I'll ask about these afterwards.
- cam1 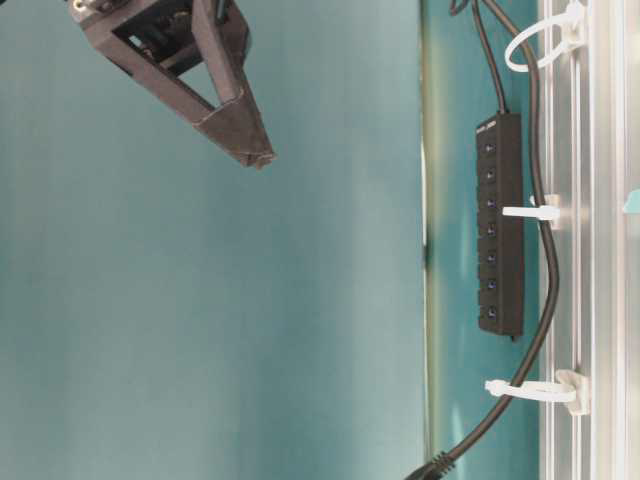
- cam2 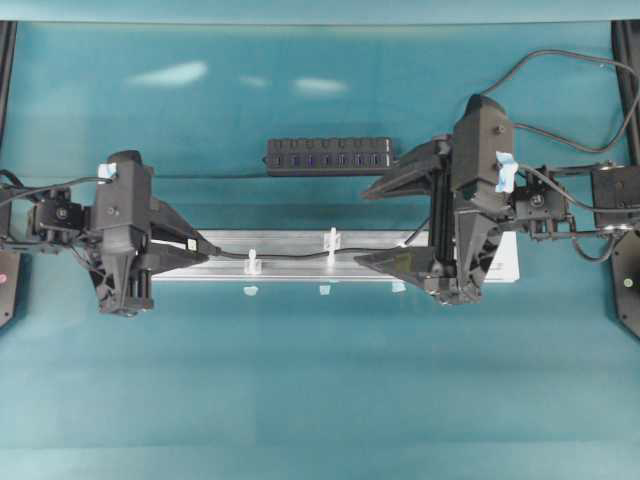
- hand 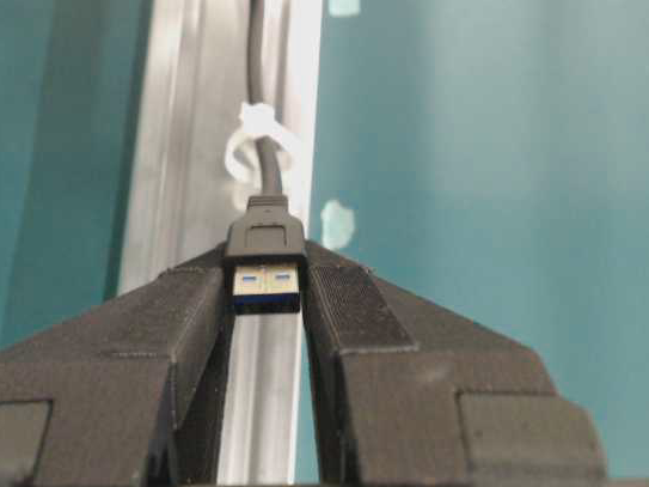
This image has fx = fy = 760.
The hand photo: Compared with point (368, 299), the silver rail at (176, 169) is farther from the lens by 14.2 cm.
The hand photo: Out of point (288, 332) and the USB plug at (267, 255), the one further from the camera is point (288, 332).
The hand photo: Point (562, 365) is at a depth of 26.9 cm.
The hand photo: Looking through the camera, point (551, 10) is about 30.8 cm away.
